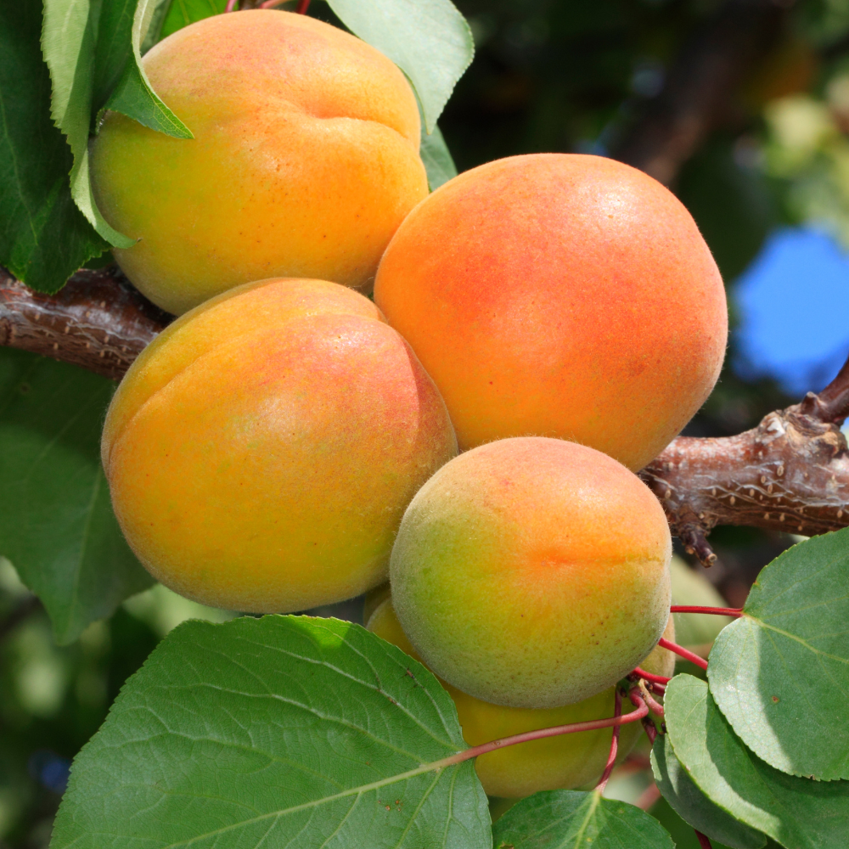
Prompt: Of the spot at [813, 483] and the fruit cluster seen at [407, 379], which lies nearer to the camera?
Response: The fruit cluster seen at [407, 379].

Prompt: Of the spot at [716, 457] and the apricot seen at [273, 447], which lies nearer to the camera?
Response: The apricot seen at [273, 447].

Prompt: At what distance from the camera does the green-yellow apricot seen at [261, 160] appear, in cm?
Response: 20.1 cm.

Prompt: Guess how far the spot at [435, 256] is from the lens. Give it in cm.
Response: 19.8 cm.

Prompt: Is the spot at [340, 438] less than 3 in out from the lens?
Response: No.

